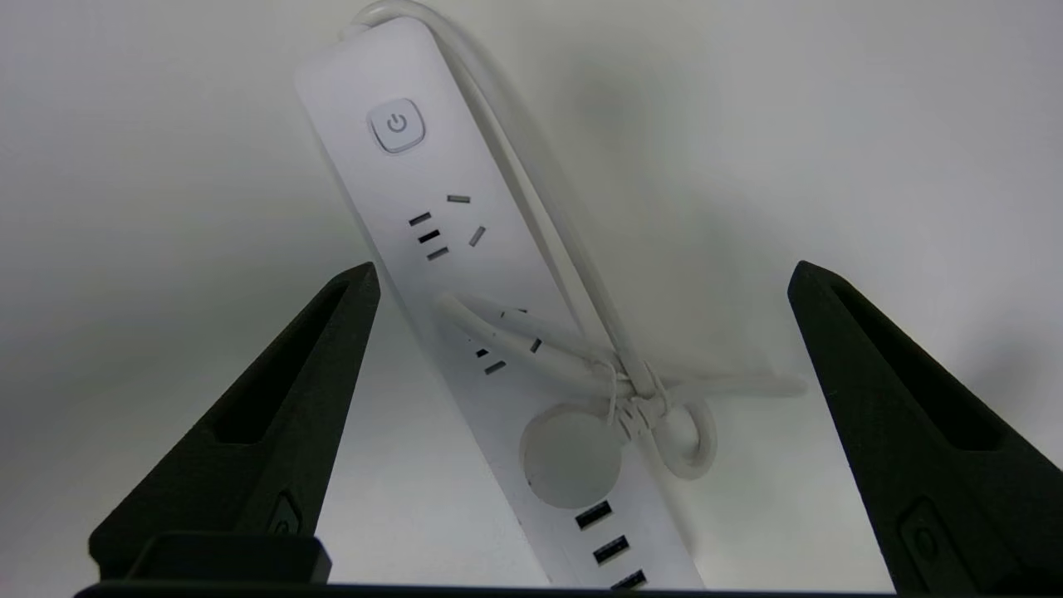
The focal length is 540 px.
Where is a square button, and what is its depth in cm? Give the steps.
Location: (396, 121)
Endpoints: (388, 102), (407, 148)
Size in pixels = sqrt((407 - 388)^2 + (148 - 102)^2) = 50 px
Real size: about 1.7 cm
Depth = focal length * real size / size in pixels = 540 * 1.7 / 50 = 18.4 cm
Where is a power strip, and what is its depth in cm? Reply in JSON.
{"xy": [429, 196], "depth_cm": 18.2}
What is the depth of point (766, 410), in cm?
23.7
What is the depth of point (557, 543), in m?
0.188
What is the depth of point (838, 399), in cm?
9.8
